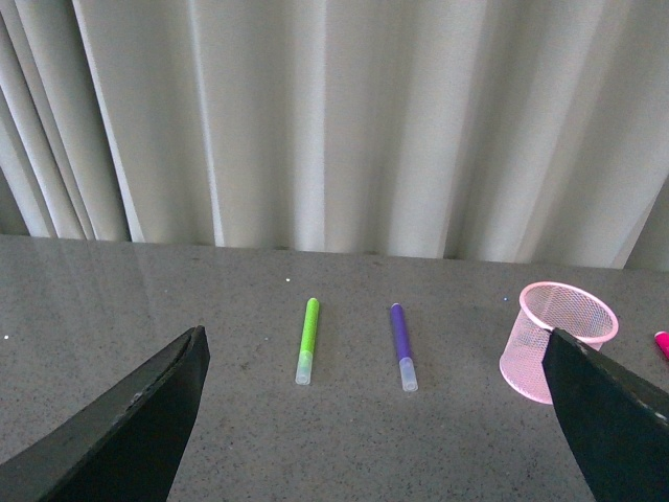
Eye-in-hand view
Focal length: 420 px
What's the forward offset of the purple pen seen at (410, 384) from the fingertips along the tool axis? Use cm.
Around 24 centimetres forward.
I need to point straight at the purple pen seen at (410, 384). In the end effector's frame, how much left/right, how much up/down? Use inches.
The gripper should go 3 inches right and 10 inches down.
